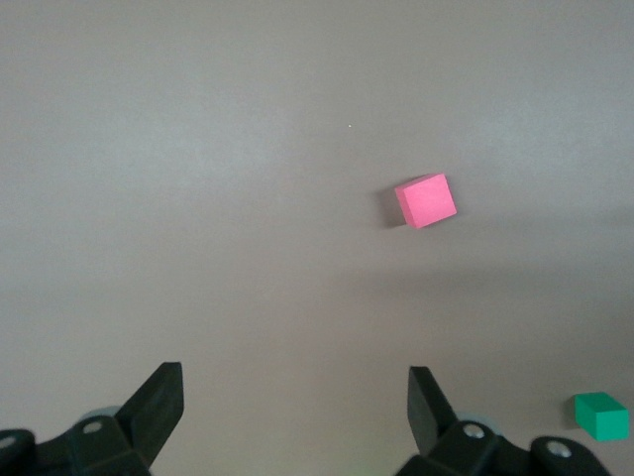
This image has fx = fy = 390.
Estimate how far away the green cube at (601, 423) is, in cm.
60.1
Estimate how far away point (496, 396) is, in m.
0.636
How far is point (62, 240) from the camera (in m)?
0.595
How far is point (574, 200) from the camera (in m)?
0.585
